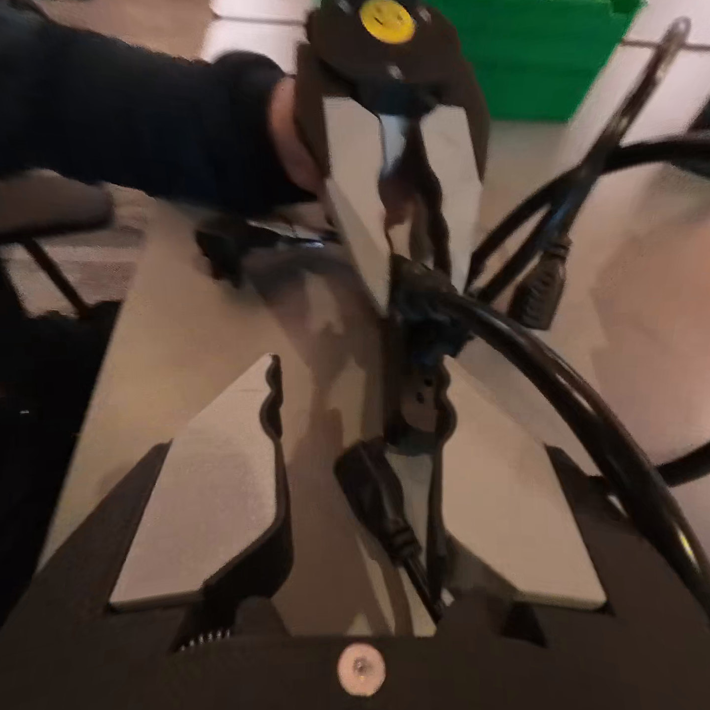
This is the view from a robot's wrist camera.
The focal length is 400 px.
[request] Depth reading at the surface at (x=704, y=255)?
A. 35 centimetres B. 16 centimetres
[reply] A. 35 centimetres
[request] What distance separates the surface at (x=600, y=202) from the camera?
A. 27 centimetres B. 83 centimetres C. 57 centimetres D. 39 centimetres
[reply] D. 39 centimetres
[request] What's the distance from my viewpoint to the surface at (x=145, y=66)?
A. 30 centimetres B. 3 centimetres C. 7 centimetres D. 15 centimetres
[reply] A. 30 centimetres
[request] Camera-wise, the surface at (x=48, y=55) or the surface at (x=411, y=408), which is closer?
A. the surface at (x=48, y=55) B. the surface at (x=411, y=408)
[reply] B. the surface at (x=411, y=408)
[request] Depth check: which is nearer the camera, the surface at (x=428, y=30) or the surface at (x=484, y=553)?
A. the surface at (x=428, y=30) B. the surface at (x=484, y=553)
[reply] B. the surface at (x=484, y=553)
[request] Find the distance between the surface at (x=484, y=553) and the surface at (x=428, y=30).
A. 94 centimetres B. 24 centimetres C. 48 centimetres D. 186 centimetres
[reply] B. 24 centimetres
